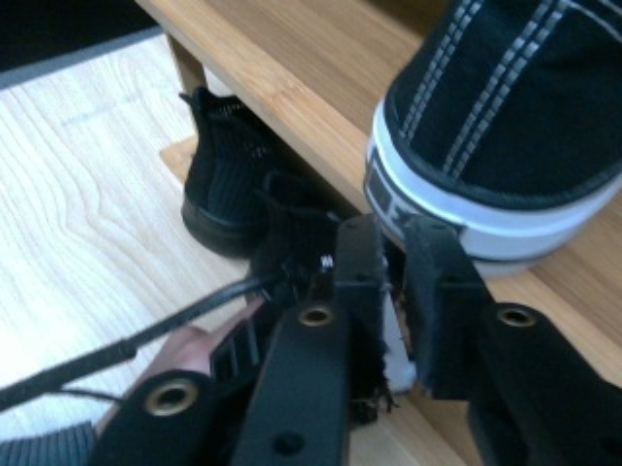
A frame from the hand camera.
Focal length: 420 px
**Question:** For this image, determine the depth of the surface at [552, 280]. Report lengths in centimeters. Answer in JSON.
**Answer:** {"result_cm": 12.2}

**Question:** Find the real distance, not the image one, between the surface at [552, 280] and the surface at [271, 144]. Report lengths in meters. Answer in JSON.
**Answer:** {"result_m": 0.181}

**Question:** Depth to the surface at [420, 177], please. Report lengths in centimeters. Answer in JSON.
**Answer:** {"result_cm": 10.4}

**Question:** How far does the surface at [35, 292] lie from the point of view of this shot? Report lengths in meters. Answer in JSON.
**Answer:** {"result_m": 0.327}

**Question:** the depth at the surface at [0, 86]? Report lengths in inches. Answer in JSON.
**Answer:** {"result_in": 17.8}

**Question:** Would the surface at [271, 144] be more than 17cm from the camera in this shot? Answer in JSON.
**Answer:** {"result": true}

